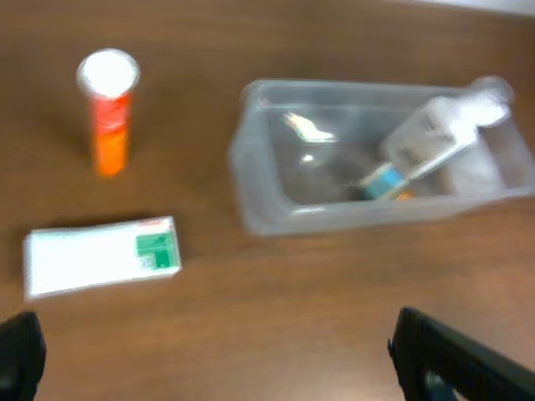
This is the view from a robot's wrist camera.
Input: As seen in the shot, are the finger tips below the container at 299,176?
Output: Yes.
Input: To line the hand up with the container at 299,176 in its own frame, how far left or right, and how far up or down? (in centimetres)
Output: Right: 9.1cm, then down: 8.9cm.
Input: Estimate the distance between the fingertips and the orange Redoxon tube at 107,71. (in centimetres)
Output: Around 21.4cm.
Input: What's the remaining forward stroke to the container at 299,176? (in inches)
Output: Around 12.8in.
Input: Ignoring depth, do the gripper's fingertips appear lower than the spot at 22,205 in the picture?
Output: Yes.
